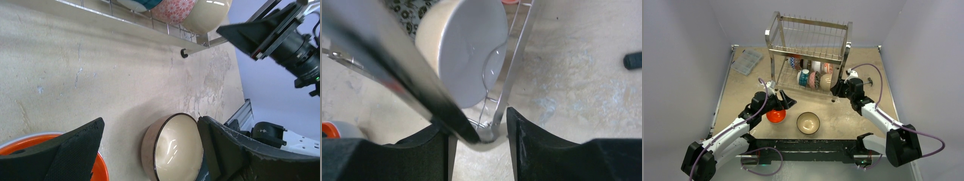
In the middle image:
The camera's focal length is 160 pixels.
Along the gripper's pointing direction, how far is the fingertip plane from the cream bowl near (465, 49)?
Close to 3 cm.

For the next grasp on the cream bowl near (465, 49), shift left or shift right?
I'd say left.

